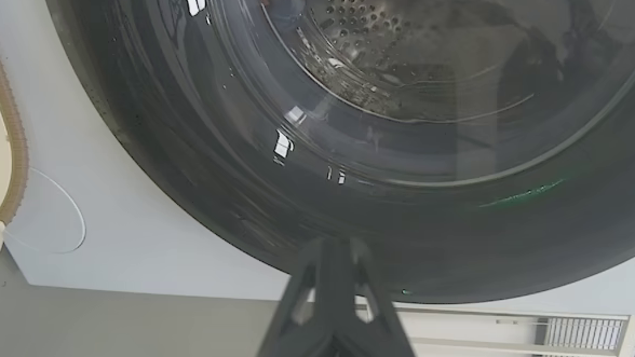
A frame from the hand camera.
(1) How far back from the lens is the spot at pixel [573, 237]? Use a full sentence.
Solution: The depth of the spot at pixel [573, 237] is 0.360 metres.
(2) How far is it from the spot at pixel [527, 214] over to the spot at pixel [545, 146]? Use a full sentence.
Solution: Measured point to point, the spot at pixel [527, 214] and the spot at pixel [545, 146] are 0.051 metres apart.
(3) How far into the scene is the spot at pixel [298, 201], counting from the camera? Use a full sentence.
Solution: Measured from the camera, the spot at pixel [298, 201] is 0.390 metres away.
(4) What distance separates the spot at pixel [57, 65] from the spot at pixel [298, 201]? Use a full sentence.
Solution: The distance of the spot at pixel [57, 65] from the spot at pixel [298, 201] is about 0.208 metres.
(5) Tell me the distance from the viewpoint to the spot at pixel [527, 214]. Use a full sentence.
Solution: The range from the camera to the spot at pixel [527, 214] is 0.369 metres.
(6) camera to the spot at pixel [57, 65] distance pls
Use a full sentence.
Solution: Seen from the camera, the spot at pixel [57, 65] lies at a depth of 0.404 metres.
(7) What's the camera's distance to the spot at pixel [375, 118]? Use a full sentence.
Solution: From the lens, the spot at pixel [375, 118] is about 0.390 metres away.
